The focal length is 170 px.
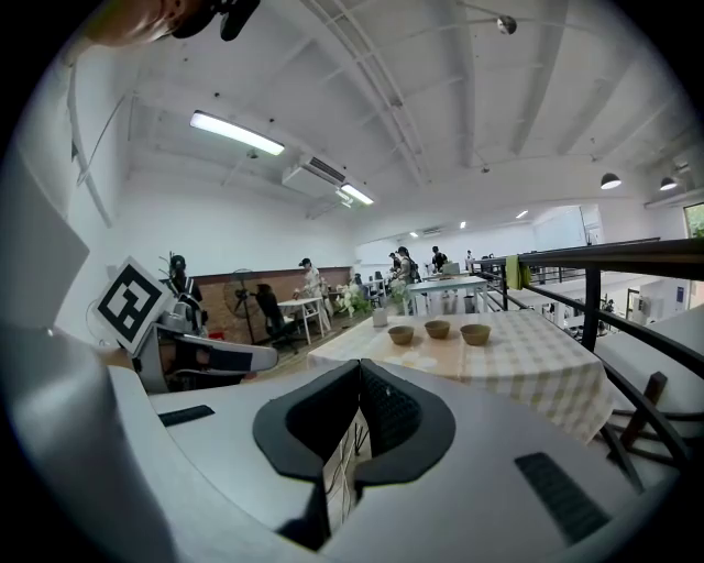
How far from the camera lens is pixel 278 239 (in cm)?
272.8

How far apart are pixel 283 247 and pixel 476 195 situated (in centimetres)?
398.8

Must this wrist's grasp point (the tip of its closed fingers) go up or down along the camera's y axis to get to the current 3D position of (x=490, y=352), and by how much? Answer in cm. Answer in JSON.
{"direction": "down", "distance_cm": 15.9}

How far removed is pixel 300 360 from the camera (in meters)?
1.751

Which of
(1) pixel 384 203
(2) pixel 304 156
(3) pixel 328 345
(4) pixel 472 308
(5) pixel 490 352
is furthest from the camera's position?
(1) pixel 384 203

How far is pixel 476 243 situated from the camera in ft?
12.827

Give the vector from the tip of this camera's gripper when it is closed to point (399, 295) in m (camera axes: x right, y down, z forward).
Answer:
(0.200, 0.020, 0.653)

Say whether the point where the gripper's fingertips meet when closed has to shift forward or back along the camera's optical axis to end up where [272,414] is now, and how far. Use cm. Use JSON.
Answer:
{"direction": "back", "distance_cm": 6.0}

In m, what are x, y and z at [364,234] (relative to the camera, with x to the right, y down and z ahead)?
(0.162, -1.194, 4.290)

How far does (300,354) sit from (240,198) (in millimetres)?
2521

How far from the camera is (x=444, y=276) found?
318.1 centimetres

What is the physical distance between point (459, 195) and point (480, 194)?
1.449 feet

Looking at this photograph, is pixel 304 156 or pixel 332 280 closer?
pixel 304 156

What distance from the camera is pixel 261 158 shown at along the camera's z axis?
1.800 metres

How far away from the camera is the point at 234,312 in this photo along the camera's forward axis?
198.1cm

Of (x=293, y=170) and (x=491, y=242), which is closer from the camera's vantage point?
(x=293, y=170)

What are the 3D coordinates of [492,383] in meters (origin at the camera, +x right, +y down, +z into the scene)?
(0.295, 0.229, 0.270)

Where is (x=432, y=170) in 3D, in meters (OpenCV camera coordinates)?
(1.566, -2.298, 2.953)

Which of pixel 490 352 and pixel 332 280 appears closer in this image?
pixel 490 352

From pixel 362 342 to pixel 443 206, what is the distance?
3652 mm

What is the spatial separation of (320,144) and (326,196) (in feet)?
3.704

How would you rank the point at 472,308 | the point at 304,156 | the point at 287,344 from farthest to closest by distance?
the point at 472,308
the point at 287,344
the point at 304,156

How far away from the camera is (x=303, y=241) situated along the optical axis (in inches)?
124.08

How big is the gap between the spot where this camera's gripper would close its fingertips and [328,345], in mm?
642

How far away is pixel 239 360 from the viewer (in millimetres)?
135

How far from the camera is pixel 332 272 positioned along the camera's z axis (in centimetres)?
379.1

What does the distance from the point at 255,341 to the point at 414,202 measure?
13.532ft
